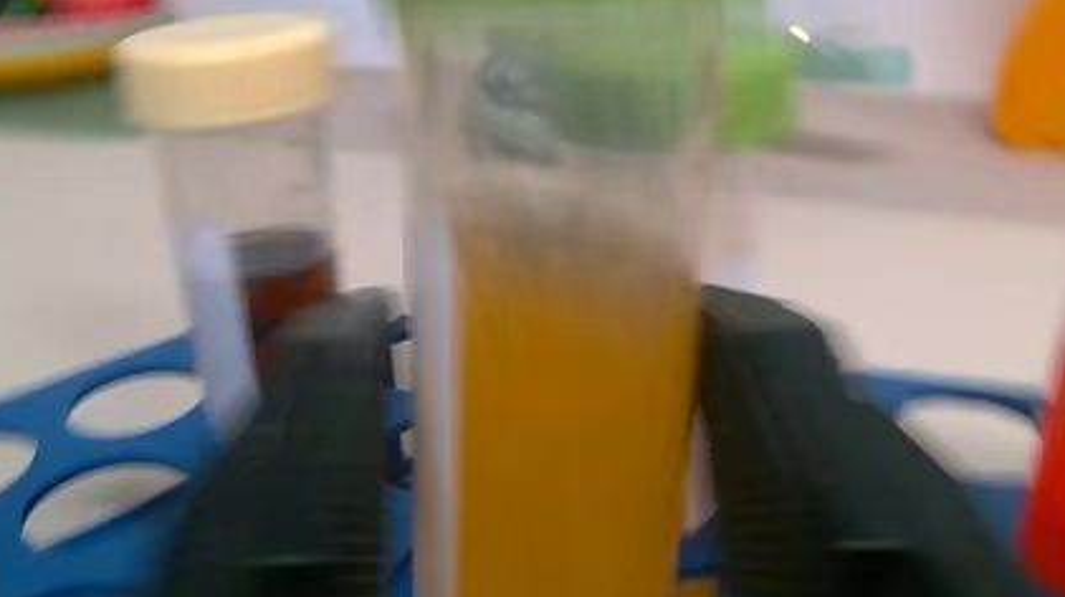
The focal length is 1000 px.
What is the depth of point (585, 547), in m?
0.10
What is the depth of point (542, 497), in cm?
9.5
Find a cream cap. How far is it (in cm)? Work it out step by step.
Pixel: (223, 72)
Edges: (120, 83), (331, 59)
Apparent size = √((331 − 120)² + (83 − 59)²) = 212 px
Real size ≈ 3.3 cm
Distance = focal length × real size ÷ apparent size = 1000 × 3.3 ÷ 212 = 15.6 cm
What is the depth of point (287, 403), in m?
0.09
